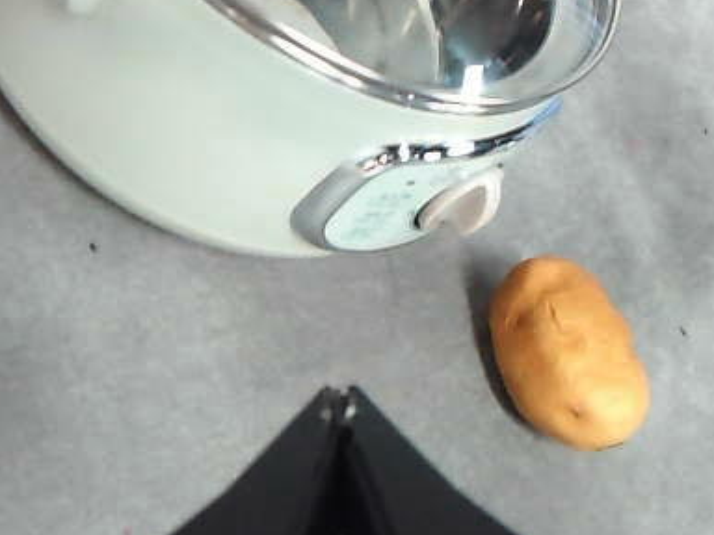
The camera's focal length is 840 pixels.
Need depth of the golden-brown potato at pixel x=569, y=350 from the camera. about 38.6 centimetres
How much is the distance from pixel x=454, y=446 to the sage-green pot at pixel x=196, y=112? about 20.2 centimetres
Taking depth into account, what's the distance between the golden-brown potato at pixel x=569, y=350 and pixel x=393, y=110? about 17.0 centimetres
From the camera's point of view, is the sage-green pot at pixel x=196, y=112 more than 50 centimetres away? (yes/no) no
